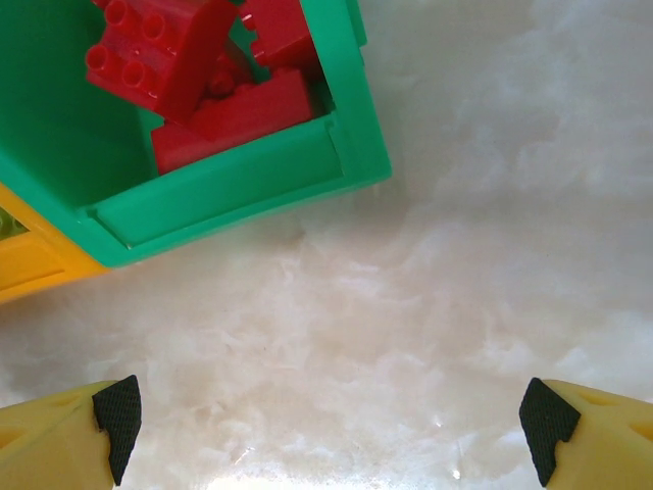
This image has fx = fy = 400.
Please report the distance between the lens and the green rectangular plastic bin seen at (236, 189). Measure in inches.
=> I'd say 5.5 in.
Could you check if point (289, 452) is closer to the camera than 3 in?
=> No.
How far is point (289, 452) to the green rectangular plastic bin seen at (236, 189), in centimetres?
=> It's about 11.5 cm.
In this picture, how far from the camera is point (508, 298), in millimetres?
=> I'd say 150 mm.
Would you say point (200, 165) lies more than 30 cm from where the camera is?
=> No.
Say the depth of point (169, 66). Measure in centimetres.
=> About 13.2 cm.
